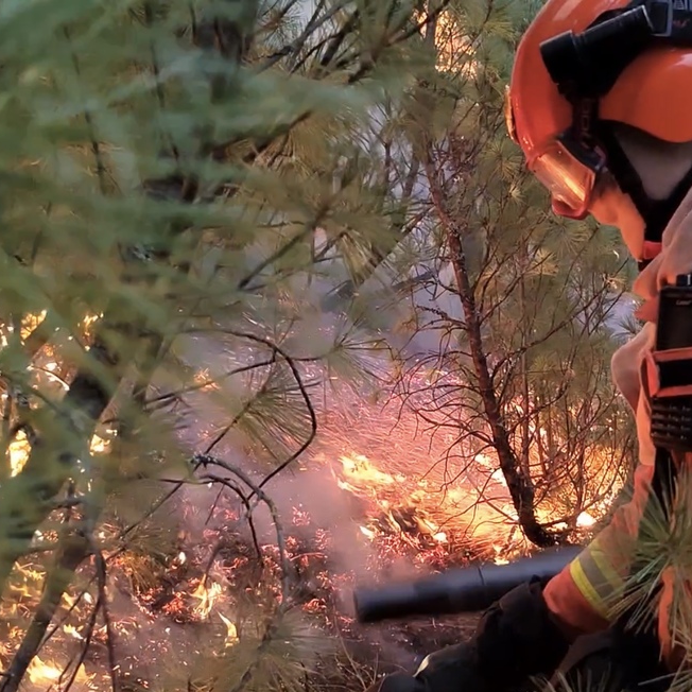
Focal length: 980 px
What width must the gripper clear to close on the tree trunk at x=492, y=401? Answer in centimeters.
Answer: Approx. 4.0 centimeters
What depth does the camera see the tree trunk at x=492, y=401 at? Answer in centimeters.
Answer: Approx. 243.2 centimeters
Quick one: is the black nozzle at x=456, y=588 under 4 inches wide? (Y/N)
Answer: Y
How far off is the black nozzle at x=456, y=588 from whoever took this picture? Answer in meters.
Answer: Approx. 1.333 meters
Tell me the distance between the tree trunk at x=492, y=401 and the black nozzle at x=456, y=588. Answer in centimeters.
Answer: Approx. 112.4 centimeters
